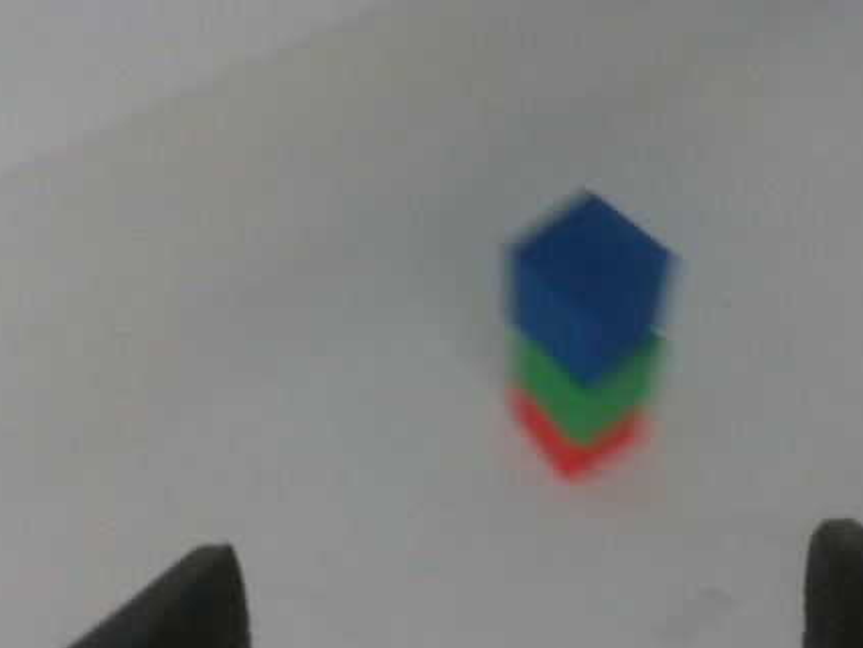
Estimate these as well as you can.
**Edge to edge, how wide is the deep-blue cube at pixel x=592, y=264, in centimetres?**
6.3

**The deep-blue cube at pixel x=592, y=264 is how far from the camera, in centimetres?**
36.2

